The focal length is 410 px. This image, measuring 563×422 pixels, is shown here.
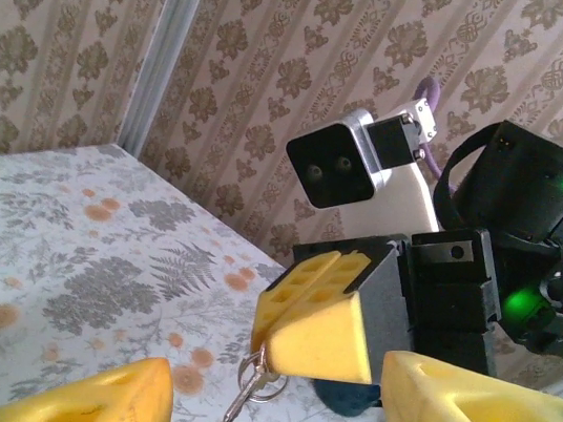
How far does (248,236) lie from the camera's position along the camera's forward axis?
2.774 ft

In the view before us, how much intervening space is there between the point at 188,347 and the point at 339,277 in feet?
1.23

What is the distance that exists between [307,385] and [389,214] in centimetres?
40.0

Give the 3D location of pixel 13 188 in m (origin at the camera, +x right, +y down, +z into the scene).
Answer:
(-0.382, -0.032, 0.568)

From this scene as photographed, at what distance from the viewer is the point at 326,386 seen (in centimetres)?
52.2

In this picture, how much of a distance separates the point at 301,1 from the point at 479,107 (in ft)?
1.12

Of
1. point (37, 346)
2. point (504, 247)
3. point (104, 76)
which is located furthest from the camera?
point (104, 76)

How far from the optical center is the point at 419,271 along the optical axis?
0.19 m

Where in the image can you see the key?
(243, 395)

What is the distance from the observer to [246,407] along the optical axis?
0.46 m

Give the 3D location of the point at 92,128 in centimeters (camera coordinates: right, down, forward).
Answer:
(-36.6, -16.0, 78.5)

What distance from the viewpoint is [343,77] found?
0.71 m

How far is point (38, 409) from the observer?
0.217ft

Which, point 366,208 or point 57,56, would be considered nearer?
point 366,208

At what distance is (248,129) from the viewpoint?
793 millimetres

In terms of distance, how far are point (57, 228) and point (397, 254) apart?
0.51 meters

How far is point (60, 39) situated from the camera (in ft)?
2.01

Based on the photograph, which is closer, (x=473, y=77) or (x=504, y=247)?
(x=504, y=247)
